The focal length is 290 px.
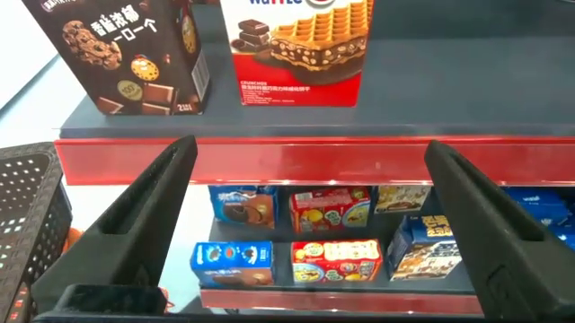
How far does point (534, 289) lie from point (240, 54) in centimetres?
18.0

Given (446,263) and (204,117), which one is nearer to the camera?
(204,117)

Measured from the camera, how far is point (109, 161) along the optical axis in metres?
0.224

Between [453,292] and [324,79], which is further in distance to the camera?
[453,292]

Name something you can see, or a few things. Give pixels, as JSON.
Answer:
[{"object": "black mesh cart", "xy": [26, 223]}]

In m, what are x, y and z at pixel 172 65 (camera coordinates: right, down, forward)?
(-0.079, -0.069, 0.200)

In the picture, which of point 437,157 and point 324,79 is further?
point 324,79

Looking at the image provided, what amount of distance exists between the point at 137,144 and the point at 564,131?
1.032 ft

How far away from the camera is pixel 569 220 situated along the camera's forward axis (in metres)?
0.450

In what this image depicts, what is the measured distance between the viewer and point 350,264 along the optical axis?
1.519 feet

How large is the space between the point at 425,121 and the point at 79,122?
0.263 metres

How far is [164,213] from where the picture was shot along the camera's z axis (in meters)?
0.096

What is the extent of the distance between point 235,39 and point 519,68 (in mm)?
250

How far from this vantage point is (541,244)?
0.077 meters

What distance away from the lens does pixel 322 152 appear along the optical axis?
217 millimetres

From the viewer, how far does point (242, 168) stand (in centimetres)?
22.7

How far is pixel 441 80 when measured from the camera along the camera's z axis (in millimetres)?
247

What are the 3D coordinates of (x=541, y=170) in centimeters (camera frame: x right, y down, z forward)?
(19.2, 0.4, 21.8)
